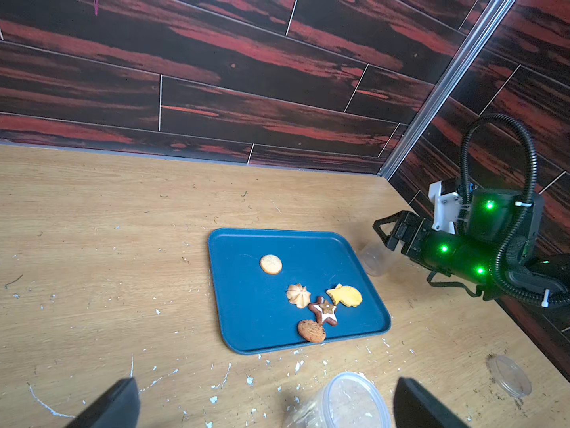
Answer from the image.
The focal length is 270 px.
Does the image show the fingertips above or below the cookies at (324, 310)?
below
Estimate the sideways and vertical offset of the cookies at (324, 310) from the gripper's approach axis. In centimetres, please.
right: 10.2 cm and down: 19.8 cm
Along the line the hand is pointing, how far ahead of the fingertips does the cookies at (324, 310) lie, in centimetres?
roughly 27.2 cm
